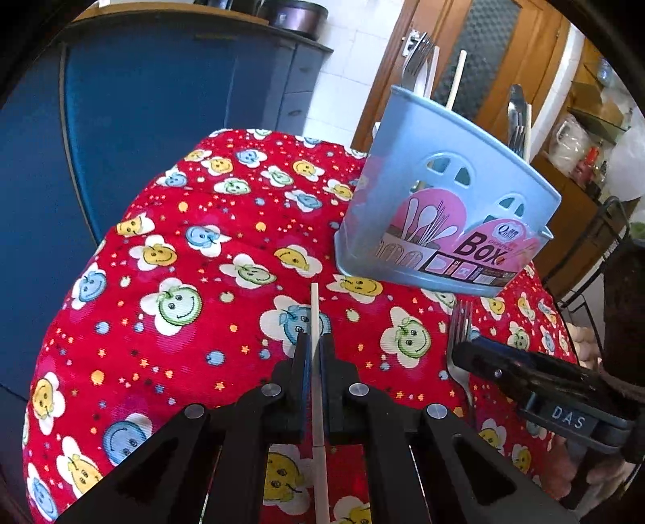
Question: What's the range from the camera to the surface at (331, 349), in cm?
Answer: 10.1 cm.

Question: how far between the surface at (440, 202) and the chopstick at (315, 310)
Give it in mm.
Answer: About 100 mm.

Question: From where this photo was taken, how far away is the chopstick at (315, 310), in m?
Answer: 0.134 m or so.

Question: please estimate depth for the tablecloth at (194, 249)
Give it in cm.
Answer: It's 17.2 cm away.

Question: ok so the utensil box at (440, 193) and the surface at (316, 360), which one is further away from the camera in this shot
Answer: That would be the utensil box at (440, 193).

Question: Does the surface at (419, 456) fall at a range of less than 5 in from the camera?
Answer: Yes.

